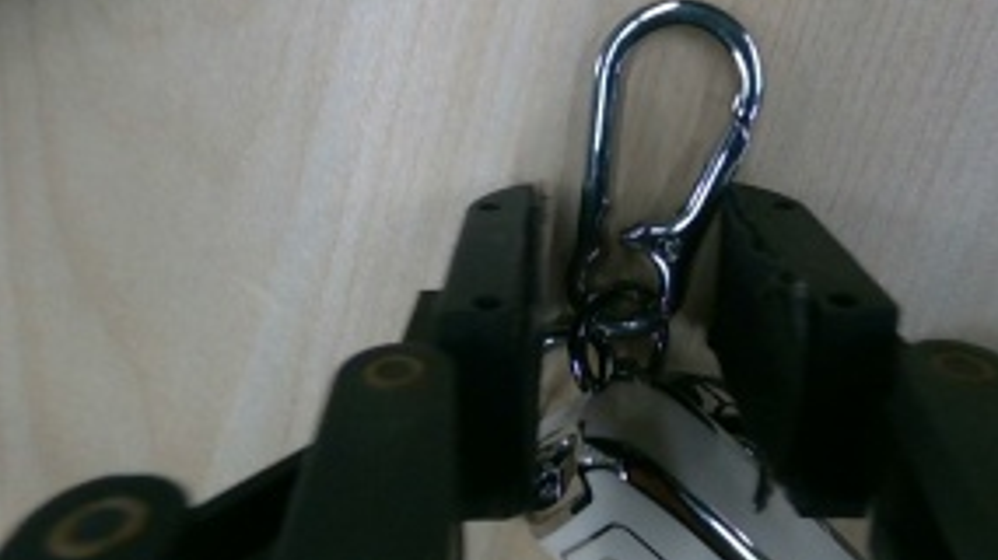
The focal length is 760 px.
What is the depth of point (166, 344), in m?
0.119
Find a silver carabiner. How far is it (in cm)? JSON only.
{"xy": [667, 239], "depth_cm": 9.3}
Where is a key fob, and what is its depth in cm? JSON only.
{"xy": [667, 523], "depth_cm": 8.2}
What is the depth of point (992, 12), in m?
0.099
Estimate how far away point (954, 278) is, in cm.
10.9
